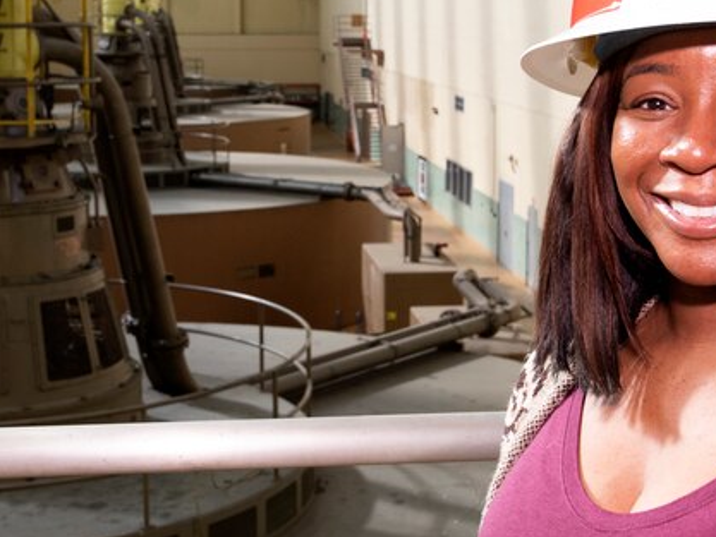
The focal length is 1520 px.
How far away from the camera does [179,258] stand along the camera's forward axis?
777 inches

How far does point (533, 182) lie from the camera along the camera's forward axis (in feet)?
70.3

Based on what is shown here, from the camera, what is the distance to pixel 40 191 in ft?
29.7

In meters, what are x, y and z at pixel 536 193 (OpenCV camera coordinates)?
(2.49, -1.05, 21.40)

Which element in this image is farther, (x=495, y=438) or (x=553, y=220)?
(x=495, y=438)

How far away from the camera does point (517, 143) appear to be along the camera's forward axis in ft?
73.6

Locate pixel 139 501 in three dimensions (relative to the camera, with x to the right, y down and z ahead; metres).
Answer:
(-1.20, 1.28, 8.25)

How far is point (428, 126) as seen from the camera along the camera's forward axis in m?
30.7

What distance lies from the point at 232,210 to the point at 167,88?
5144mm

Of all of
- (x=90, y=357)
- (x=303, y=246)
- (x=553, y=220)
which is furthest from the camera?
(x=303, y=246)

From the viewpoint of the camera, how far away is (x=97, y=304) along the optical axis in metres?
9.36

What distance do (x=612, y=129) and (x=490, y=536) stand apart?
49cm

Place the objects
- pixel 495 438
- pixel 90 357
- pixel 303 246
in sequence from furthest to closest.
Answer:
pixel 303 246 > pixel 90 357 > pixel 495 438

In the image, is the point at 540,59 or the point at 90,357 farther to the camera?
the point at 90,357

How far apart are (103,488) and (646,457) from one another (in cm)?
710

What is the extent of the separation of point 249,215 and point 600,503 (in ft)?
62.4

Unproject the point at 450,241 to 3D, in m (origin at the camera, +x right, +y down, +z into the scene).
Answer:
(1.59, -0.47, 26.29)

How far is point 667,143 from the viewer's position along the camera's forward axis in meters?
1.65

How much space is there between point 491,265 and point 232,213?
18.6 feet

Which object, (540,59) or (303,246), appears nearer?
(540,59)

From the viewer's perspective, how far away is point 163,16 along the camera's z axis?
3058 centimetres

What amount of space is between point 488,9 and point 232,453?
22.4 metres

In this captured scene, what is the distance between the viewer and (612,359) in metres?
1.75
